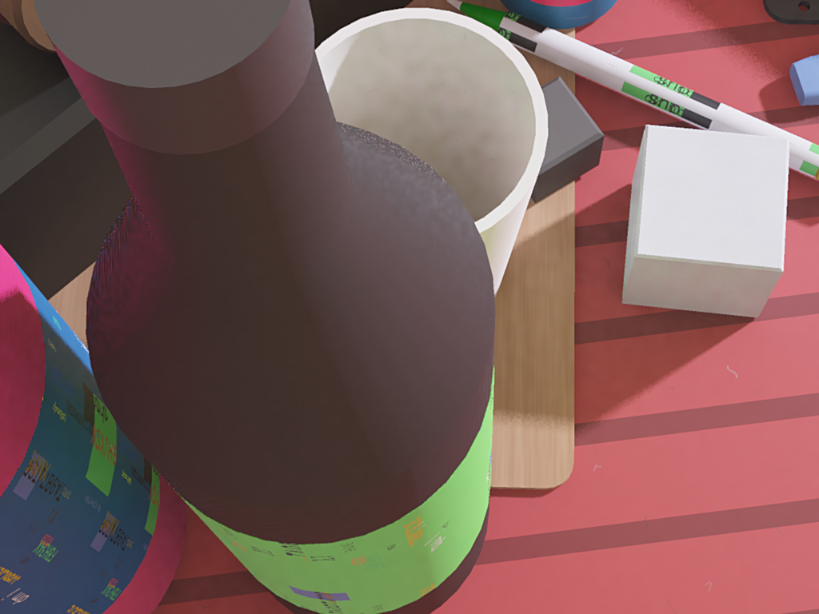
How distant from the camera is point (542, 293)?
1.540ft

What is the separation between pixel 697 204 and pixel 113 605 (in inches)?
7.93

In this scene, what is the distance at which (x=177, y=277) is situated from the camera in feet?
0.732

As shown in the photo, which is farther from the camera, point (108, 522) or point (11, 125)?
point (11, 125)

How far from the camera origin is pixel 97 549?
36.7 centimetres

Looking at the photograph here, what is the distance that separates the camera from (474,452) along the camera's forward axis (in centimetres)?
30.9

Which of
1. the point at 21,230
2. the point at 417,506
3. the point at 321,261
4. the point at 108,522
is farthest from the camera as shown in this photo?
the point at 21,230

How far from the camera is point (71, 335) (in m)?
0.346

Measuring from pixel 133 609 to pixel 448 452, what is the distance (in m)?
0.179

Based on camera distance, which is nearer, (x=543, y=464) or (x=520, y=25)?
(x=543, y=464)

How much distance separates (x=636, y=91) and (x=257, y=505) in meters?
0.265

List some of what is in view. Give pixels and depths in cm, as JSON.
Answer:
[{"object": "bottle", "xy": [285, 306], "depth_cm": 22.4}]

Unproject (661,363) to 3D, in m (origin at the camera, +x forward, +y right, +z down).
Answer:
(0.463, 0.079, 0.018)

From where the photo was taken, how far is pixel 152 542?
0.411 metres

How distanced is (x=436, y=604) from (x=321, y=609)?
0.049 meters

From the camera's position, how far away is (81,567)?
36.4cm

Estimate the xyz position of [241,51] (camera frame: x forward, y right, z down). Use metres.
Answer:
(0.161, -0.018, -0.028)

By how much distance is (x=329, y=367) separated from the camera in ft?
0.775
